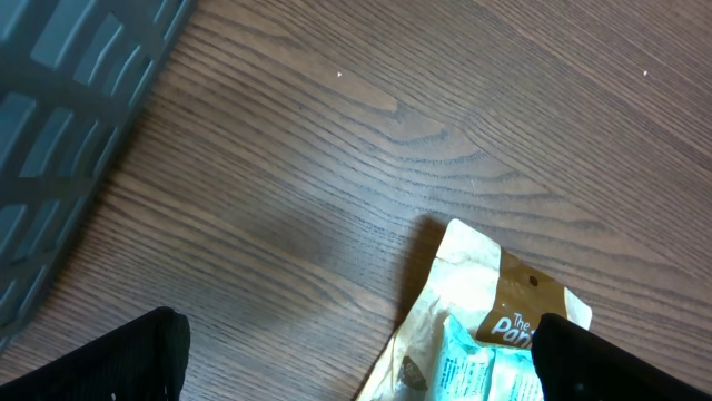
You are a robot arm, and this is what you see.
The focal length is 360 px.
[request] If a marble started at the snack pouch located at (485, 290) and rolled straight toward the right edge of the photo, would it cross the photo's centre line?
[reply] no
[request] Which edge of the small teal tissue packet located at (483, 373), left or right as the camera sees it, should a person grab to hold it at the end farthest from the gripper?
[reply] right
[request] To keep the small teal tissue packet located at (483, 373) in the shot while discarding one half, right or left, which half goes?
[reply] left
[request] Treating the picture as a map oriented with north at the top, which is further south: the snack pouch located at (485, 290) or the small teal tissue packet located at (483, 373)?
[reply] the small teal tissue packet
